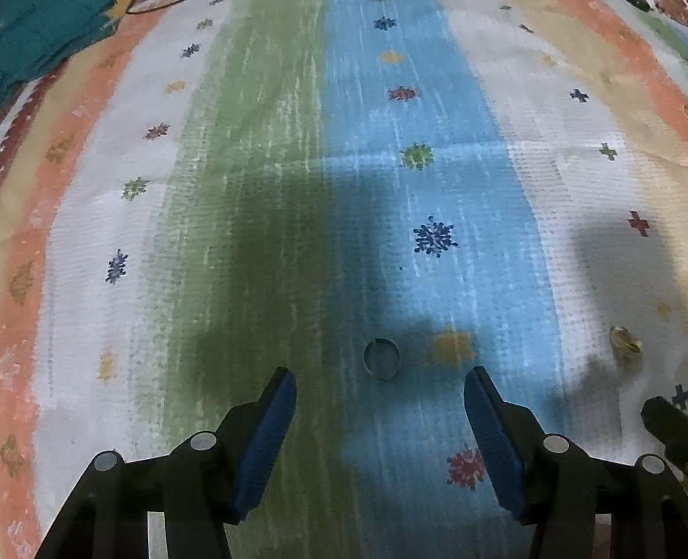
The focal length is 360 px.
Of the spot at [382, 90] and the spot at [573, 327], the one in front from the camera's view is the spot at [573, 327].
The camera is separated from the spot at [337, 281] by 178 millimetres.
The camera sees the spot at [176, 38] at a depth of 290 millimetres.
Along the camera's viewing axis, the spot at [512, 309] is 163 millimetres out.
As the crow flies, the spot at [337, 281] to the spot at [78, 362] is 168 millimetres.
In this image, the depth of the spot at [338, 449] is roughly 146 millimetres.
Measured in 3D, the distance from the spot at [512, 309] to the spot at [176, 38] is 410 millimetres.
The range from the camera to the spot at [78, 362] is 167 millimetres.
